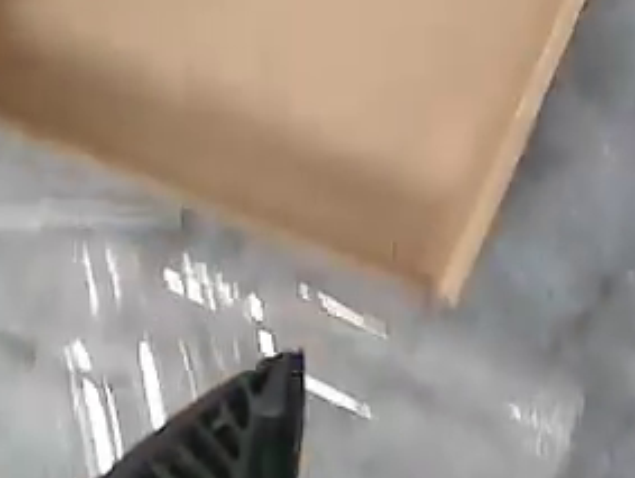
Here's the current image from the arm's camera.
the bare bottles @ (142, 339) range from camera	11.4 inches
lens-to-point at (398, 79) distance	11.3 inches
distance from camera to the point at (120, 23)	11.5 inches
